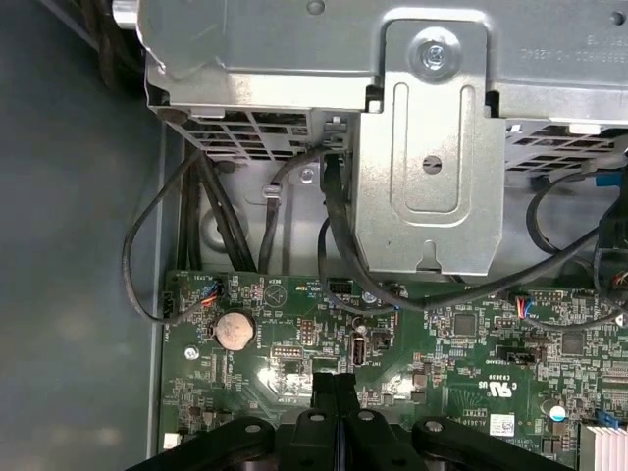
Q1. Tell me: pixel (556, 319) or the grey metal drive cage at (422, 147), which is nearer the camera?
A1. The grey metal drive cage at (422, 147).

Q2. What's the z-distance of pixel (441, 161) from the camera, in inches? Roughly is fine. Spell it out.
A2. Five inches.

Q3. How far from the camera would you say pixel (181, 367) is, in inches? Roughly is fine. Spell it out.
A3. Eight inches.

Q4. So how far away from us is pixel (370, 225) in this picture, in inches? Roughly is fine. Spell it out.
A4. Five inches.

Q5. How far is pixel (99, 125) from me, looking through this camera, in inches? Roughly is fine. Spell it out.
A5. Six inches.

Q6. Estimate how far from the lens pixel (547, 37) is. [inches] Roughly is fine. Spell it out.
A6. Five inches.

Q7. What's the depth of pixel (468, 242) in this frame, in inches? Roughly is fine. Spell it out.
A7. Five inches.

